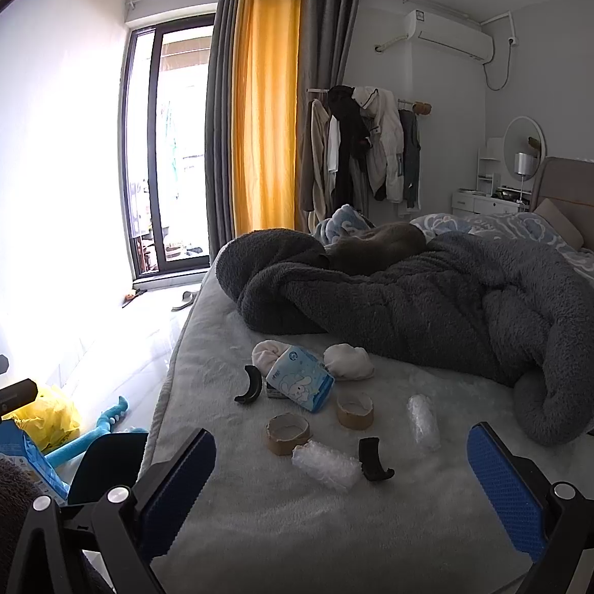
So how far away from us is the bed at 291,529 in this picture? approx. 22.8 cm
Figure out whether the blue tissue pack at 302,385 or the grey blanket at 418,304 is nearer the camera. the blue tissue pack
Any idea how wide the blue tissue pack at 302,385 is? approx. 7.7 cm
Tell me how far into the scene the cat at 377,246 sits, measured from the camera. approx. 64.5 cm
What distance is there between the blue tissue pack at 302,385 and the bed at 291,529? approx. 18.6 cm
